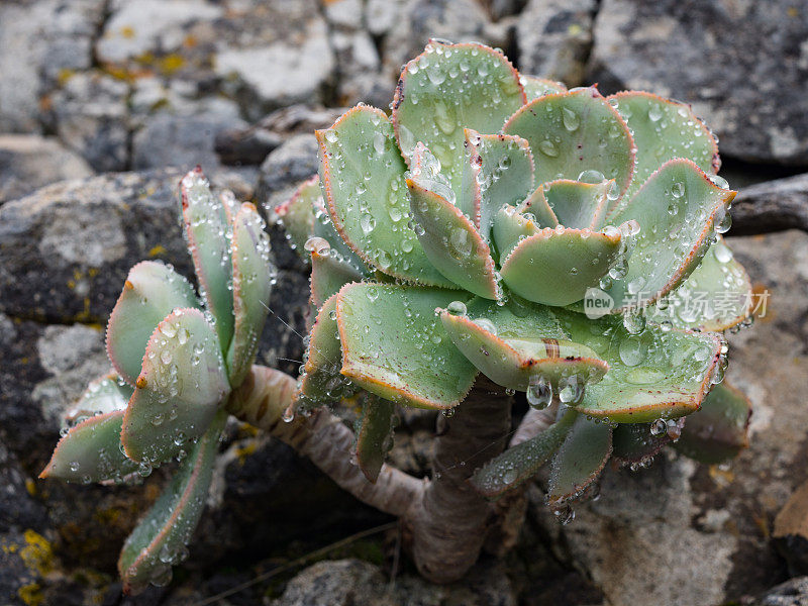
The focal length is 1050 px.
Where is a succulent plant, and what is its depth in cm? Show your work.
Position in the image: (441, 309)
Opposite edges: (58, 445), (724, 218)
Span in the image = √((724 − 58)² + (445 − 218)²) = 704 px
Actual span ≈ 17.4 cm
Depth = focal length × actual span ÷ span in the image = 1050 × 17.4 ÷ 704 = 26.0 cm
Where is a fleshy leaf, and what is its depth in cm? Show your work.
Position in the image: (210, 249)
Opposite edges: (194, 171), (226, 350)
Span in the image = √((226 − 194)² + (350 − 171)²) = 182 px
Actual span ≈ 4.9 cm
Depth = focal length × actual span ÷ span in the image = 1050 × 4.9 ÷ 182 = 28.3 cm
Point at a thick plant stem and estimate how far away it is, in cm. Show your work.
Position in the image: (451, 490)
Opposite edges: (433, 581), (488, 381)
Span in the image = √((488 − 433)² + (581 − 381)²) = 207 px
Actual span ≈ 5.8 cm
Depth = focal length × actual span ÷ span in the image = 1050 × 5.8 ÷ 207 = 29.4 cm
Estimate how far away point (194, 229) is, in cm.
27.7
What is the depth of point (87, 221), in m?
0.362
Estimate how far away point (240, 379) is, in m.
0.281
